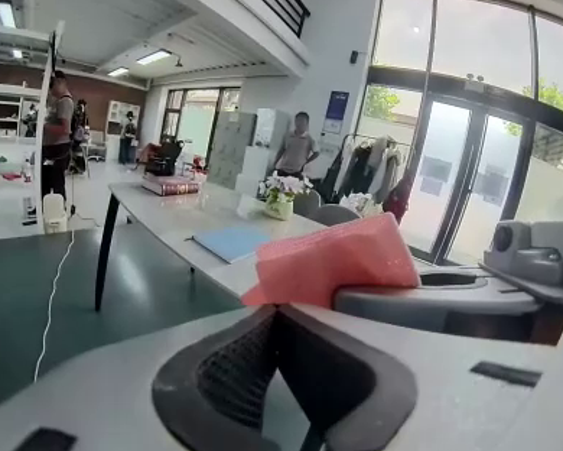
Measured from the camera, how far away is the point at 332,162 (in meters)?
3.205

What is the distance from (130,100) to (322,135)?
16.555ft

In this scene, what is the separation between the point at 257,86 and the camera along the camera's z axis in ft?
12.002

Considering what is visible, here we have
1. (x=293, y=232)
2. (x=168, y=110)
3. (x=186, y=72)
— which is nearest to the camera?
(x=293, y=232)

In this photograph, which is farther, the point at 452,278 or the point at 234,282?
the point at 234,282

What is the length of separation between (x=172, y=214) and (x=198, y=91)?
17.460 feet

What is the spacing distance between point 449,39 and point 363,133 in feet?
6.910

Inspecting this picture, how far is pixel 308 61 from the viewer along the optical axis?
305.2 centimetres

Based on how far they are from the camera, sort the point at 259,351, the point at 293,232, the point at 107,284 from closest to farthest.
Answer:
the point at 259,351 < the point at 293,232 < the point at 107,284

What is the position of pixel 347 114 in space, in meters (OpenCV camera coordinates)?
(1.019, -1.664, 3.001)

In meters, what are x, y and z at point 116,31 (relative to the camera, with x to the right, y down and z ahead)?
(-2.720, -3.118, 2.181)

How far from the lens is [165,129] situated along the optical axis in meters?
4.851

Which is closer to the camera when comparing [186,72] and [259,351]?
[259,351]

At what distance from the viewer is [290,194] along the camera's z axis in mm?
891

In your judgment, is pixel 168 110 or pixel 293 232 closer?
pixel 293 232

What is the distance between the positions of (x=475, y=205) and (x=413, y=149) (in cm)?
121.1

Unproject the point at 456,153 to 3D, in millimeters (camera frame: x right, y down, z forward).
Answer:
(2527, -954, 2556)

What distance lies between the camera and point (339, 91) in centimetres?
297.7

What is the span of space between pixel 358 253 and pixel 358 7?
4485mm

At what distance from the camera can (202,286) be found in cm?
150.6

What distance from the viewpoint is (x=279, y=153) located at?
127.47 inches

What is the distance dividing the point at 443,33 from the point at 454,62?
1.770 ft

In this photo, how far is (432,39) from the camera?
2.271 m
